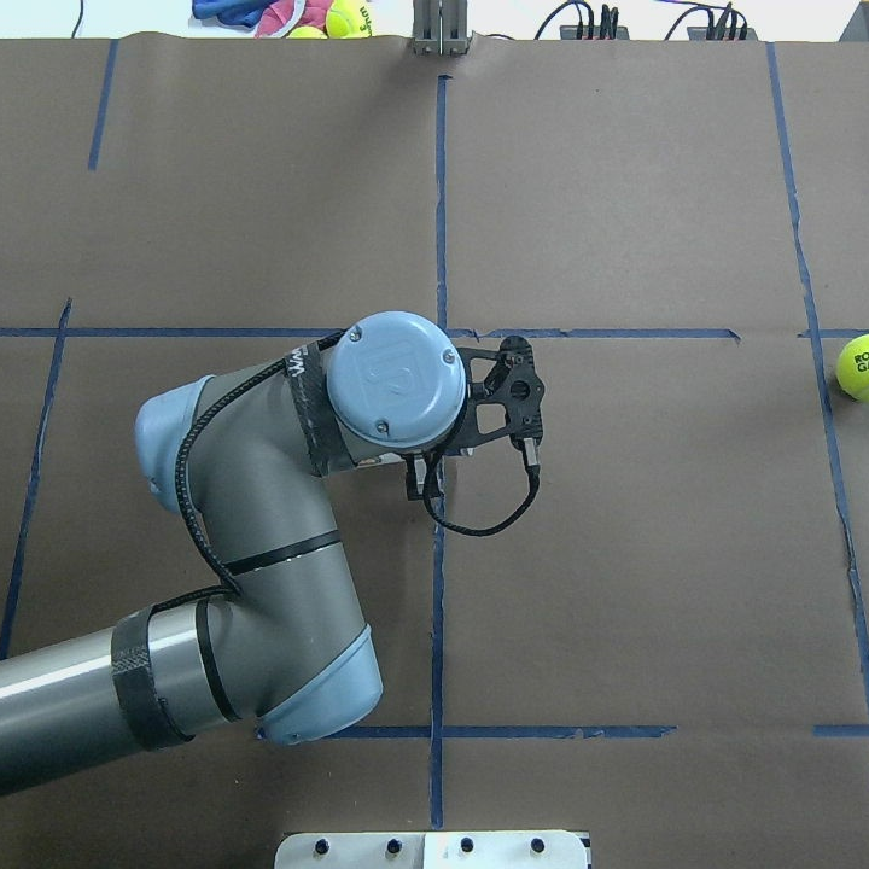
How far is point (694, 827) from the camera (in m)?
0.73
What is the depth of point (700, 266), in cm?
92.9
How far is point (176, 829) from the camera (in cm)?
72.7
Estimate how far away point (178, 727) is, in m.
0.48
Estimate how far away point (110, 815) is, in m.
0.73
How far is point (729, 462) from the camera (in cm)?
85.1
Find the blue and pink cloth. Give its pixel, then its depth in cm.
(269, 16), 116.9 cm
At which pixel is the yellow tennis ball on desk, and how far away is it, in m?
(343, 18), 1.116 m
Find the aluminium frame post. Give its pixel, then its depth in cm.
(441, 27), 99.2 cm
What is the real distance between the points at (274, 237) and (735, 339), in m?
0.52
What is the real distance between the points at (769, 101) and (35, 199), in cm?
86.0
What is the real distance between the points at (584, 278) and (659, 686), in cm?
43.3
